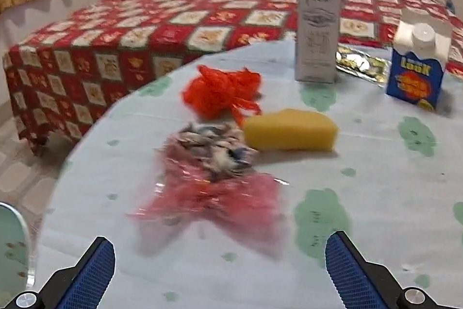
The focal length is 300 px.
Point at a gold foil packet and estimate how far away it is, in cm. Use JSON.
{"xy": [362, 63], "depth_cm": 37.3}
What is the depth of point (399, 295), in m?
0.067
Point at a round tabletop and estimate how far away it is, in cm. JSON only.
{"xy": [439, 276], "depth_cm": 15.9}
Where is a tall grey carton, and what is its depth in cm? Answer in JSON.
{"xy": [319, 33], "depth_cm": 33.3}
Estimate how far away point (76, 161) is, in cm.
29.3
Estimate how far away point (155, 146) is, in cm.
30.1
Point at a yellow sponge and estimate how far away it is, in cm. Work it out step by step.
Pixel: (291, 129)
Opposite edges: (242, 129), (338, 130)
Size in pixels = sqrt((338 - 242)**2 + (130 - 129)**2) = 96 px
Real size ~ 8.7 cm
Depth = focal length * real size / size in pixels = 300 * 8.7 / 96 = 27.2 cm
